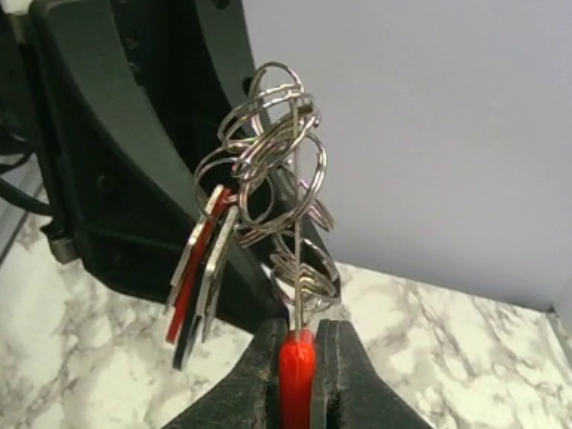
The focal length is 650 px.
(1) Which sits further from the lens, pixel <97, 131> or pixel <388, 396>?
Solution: pixel <97, 131>
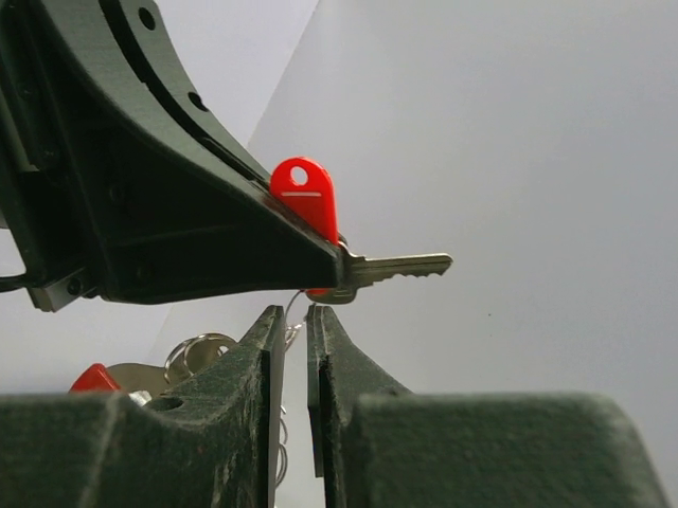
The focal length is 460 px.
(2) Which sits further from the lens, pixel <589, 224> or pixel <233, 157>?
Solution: pixel <589, 224>
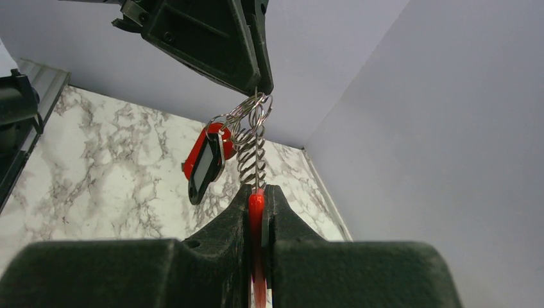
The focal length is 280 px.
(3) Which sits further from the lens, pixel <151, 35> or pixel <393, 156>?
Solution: pixel <393, 156>
